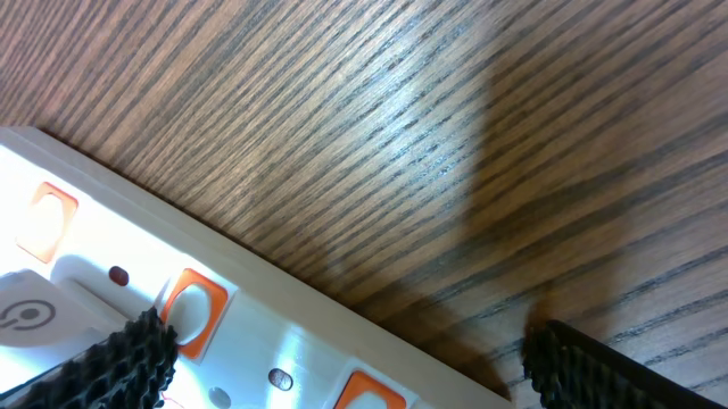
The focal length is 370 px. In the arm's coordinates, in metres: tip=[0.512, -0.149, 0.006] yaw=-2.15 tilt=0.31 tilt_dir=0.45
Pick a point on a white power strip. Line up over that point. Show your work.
White power strip: pixel (281, 351)
Going straight down, the gripper lands at: (360, 337)
Gap right in the image ~ -0.019 m
Gap up in the image ~ -0.004 m
Image right, in the arm's axes = (cos(yaw), sin(yaw)) = (cos(-2.15), sin(-2.15)) = (-0.547, -0.837)
Image up, in the arm's axes = (-sin(yaw), cos(yaw)) = (0.837, -0.547)
Move = gap right * image right + gap up * image up = -0.019 * (-0.547, -0.837) + (-0.004) * (0.837, -0.547) = (0.007, 0.018) m
Target = tip + move = (0.512, -0.149) + (0.007, 0.018) = (0.519, -0.131) m
Length of the move = sqrt(0.007**2 + 0.018**2) = 0.019 m
Lined up before the move (within 0.02 m)? 0.019 < 0.02, so yes
